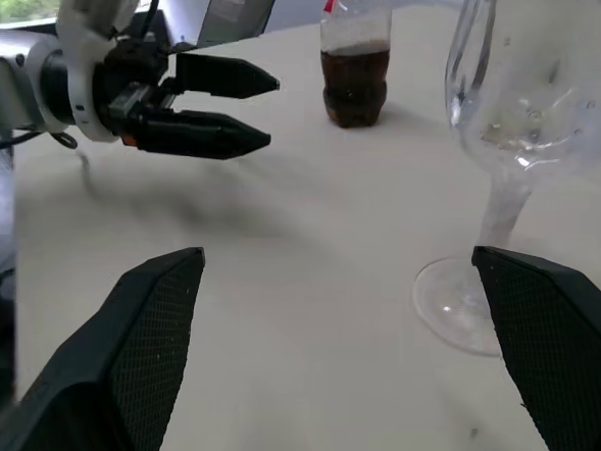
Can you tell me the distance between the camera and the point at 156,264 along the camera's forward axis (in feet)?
0.271

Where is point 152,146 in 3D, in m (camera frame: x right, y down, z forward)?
(-0.094, -0.050, 0.254)

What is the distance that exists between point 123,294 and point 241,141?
0.182 m

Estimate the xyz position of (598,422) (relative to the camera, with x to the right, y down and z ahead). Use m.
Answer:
(0.046, 0.031, 0.062)

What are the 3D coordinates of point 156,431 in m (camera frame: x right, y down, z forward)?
(-0.026, 0.037, 0.072)

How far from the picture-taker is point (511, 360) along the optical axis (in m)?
0.087

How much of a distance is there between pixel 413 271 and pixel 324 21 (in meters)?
0.226

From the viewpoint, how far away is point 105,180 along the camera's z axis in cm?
35.7

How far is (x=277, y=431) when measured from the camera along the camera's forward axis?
0.178m

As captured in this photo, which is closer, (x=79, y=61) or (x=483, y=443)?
(x=483, y=443)

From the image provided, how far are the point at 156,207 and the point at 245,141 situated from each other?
117 millimetres

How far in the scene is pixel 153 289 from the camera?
0.237ft

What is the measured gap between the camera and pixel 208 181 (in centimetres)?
34.1

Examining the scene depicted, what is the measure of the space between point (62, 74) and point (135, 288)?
0.815ft

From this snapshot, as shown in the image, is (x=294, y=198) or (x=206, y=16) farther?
(x=206, y=16)

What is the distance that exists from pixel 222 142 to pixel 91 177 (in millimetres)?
188

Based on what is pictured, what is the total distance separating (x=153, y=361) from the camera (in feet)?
0.233

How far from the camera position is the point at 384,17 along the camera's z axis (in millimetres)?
344

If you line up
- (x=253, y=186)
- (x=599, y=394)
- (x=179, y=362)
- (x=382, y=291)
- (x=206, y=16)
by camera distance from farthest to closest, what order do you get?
(x=206, y=16) → (x=253, y=186) → (x=382, y=291) → (x=179, y=362) → (x=599, y=394)

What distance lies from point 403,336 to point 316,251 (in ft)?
0.265

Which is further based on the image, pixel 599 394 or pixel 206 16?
pixel 206 16

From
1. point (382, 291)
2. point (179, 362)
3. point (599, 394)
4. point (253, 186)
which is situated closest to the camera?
point (599, 394)

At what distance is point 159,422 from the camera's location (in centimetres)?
7.3
